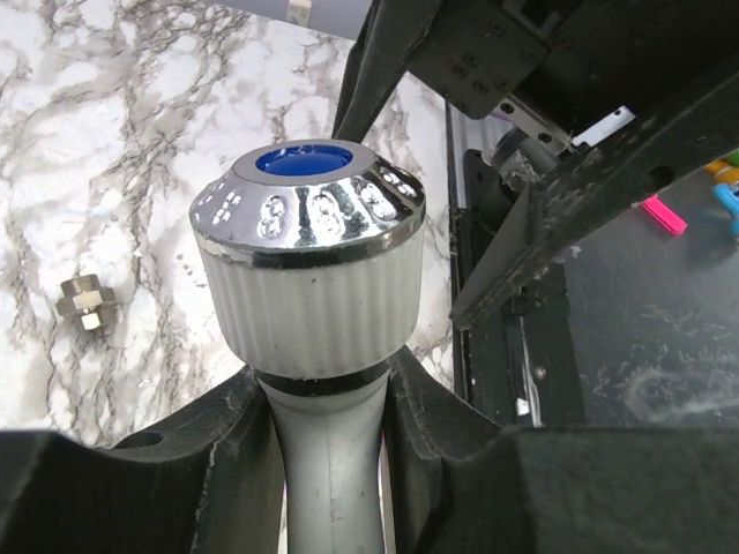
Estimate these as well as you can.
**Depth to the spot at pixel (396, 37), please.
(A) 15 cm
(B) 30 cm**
A

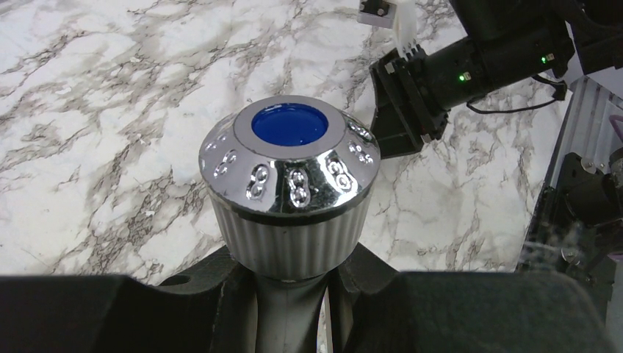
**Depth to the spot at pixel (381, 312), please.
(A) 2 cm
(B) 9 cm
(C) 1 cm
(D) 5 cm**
D

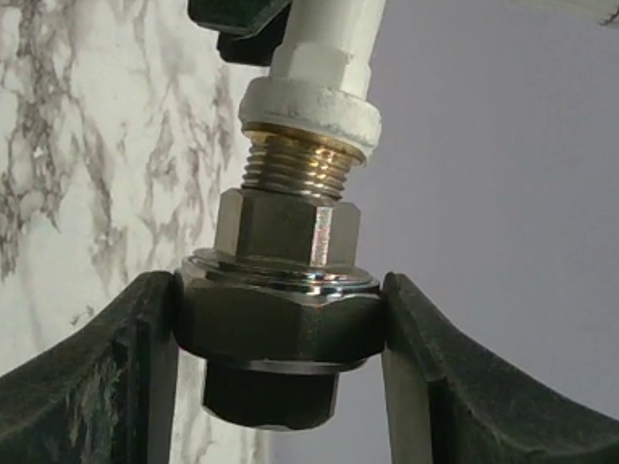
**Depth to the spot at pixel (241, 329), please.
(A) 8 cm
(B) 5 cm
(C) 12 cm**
C

